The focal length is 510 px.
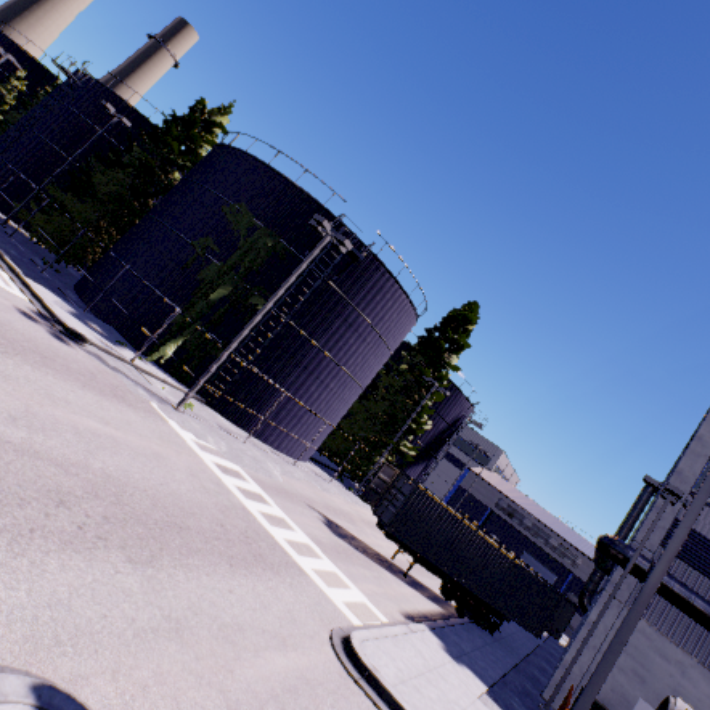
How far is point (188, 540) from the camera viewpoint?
12.3 meters

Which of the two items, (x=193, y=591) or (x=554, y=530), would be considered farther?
(x=554, y=530)

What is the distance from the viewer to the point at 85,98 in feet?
135

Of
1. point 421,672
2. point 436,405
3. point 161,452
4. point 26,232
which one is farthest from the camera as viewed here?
point 436,405

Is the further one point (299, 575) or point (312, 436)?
point (312, 436)

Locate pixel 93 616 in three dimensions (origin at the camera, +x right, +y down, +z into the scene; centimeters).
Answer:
(-357, 358, 798)

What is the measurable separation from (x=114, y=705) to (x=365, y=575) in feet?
47.6

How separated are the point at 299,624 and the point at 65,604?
6000 mm

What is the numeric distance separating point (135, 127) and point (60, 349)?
94.9 ft

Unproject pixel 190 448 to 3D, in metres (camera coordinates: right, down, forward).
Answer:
(-5.61, 3.18, 19.10)

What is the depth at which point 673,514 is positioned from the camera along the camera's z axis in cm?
2238

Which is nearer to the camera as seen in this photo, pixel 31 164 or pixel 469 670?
pixel 469 670

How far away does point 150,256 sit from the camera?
2932 cm

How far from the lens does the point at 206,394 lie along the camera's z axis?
28.0 metres

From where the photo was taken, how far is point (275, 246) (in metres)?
28.3

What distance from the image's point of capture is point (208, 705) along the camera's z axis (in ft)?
26.0

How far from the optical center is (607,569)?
103ft

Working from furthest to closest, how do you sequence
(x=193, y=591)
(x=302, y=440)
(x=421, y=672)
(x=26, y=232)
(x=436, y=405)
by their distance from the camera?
1. (x=436, y=405)
2. (x=26, y=232)
3. (x=302, y=440)
4. (x=421, y=672)
5. (x=193, y=591)

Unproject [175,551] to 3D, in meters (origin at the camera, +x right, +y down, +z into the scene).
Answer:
(-3.57, 3.96, 11.41)

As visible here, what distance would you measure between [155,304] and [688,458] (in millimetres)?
27539

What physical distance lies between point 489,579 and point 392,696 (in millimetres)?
15485

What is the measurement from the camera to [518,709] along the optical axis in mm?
18106

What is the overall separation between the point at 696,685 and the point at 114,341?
94.1 feet
